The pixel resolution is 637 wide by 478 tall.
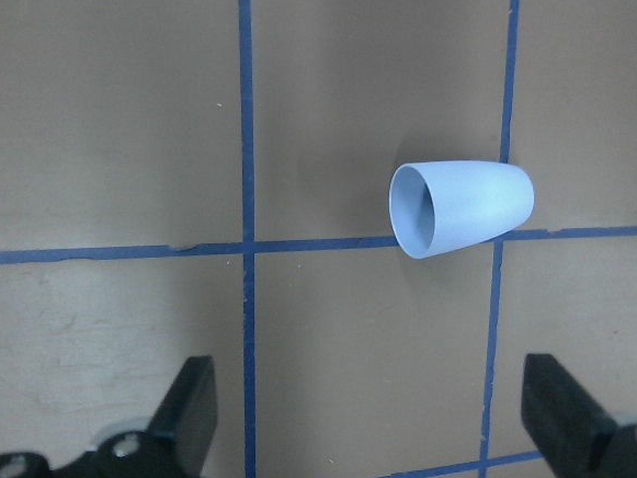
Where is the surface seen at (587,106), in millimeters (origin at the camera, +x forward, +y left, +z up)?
(492, -261, 128)

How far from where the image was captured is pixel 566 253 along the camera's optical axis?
0.51 meters

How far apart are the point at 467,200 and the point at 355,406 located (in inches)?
8.80

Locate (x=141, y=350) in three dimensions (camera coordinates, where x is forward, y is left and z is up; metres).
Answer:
(0.432, 0.147, -0.093)

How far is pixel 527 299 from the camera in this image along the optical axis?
51.2 centimetres

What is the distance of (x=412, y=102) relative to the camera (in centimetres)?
45.2

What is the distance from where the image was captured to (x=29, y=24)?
1.236 feet

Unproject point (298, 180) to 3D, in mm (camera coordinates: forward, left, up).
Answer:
(440, 17, 50)

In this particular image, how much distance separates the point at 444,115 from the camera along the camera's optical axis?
18.14 inches

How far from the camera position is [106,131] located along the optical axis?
39.9 cm

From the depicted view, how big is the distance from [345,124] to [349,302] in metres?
0.16

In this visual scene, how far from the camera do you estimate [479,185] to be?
410mm

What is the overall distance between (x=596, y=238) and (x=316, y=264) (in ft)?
0.97

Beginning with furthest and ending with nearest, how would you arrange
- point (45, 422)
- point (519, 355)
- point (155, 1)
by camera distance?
point (519, 355), point (45, 422), point (155, 1)

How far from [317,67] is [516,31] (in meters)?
0.19

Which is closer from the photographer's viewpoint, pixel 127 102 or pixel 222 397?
pixel 127 102

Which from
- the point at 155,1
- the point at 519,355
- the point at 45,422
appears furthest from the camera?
the point at 519,355

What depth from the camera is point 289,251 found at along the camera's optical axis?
17.64 inches

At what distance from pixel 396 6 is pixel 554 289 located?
31.6cm

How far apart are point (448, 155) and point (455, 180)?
2.82 inches

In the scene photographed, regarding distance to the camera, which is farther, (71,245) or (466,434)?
(466,434)

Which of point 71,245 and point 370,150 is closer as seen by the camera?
point 71,245

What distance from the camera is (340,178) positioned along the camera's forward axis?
448mm
